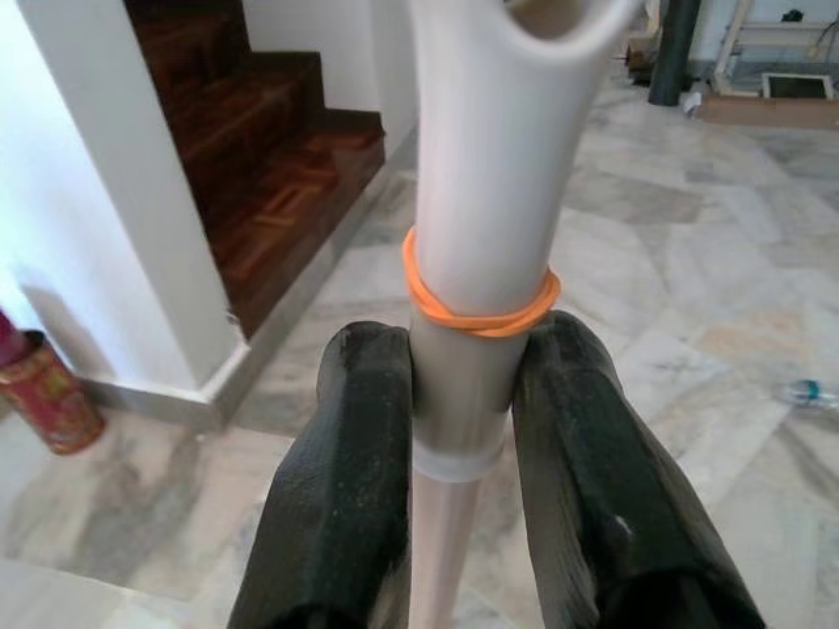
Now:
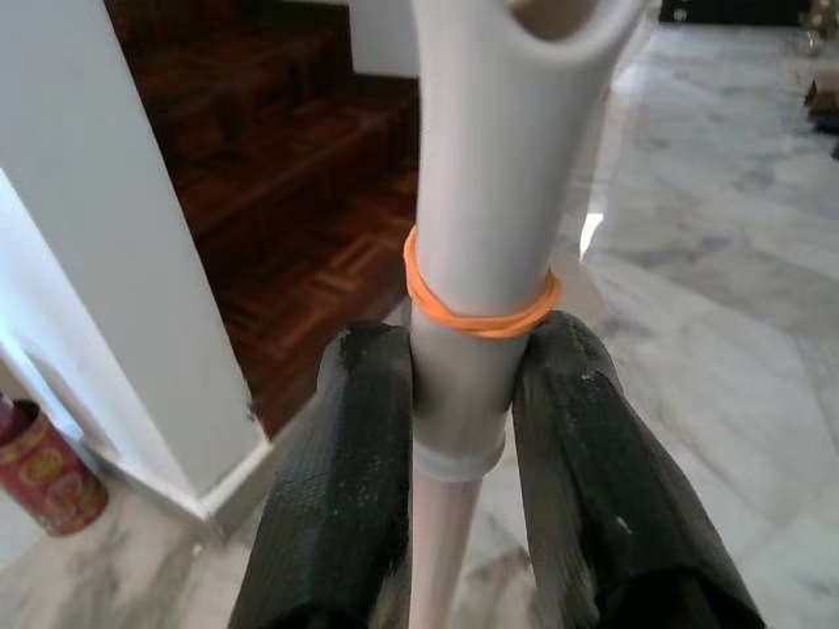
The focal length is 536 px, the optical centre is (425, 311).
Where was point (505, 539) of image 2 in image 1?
hidden
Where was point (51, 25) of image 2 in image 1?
out of view
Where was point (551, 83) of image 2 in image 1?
moved
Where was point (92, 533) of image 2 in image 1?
[100, 446]
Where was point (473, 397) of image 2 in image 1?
on the gripper
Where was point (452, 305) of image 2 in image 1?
moved
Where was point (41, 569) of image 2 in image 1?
[61, 479]
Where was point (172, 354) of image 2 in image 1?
[172, 255]
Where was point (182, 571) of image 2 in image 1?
[192, 454]
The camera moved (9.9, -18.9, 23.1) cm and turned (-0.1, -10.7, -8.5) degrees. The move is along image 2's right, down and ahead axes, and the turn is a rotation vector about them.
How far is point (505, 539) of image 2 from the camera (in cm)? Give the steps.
Match in image 1: hidden, so can't triangulate
Depth by eye ≈ 82.7 cm
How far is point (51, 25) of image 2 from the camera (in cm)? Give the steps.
Match in image 1: out of view, so can't triangulate
Depth by eye ≈ 45.2 cm
